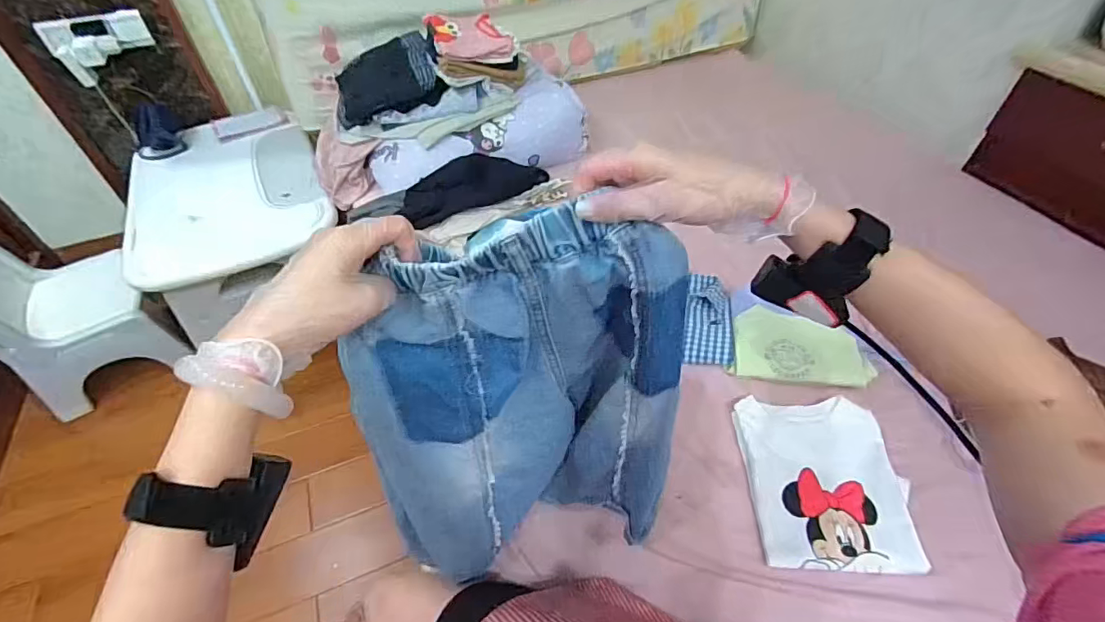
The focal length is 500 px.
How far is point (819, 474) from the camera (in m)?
0.73
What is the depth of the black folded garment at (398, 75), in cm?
125.1
